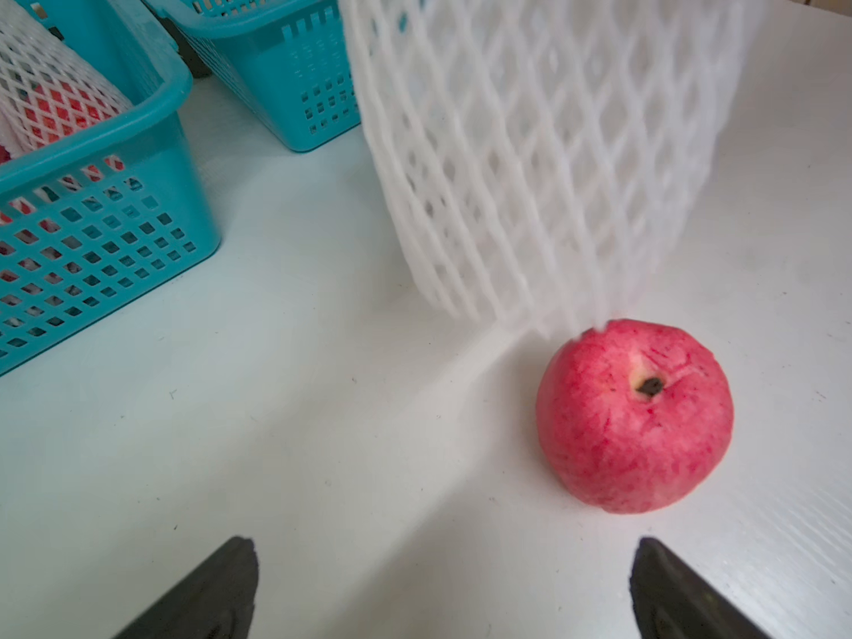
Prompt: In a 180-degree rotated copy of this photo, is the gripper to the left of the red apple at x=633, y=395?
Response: No

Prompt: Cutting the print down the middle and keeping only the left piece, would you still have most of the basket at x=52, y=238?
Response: Yes

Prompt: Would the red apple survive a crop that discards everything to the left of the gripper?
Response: Yes

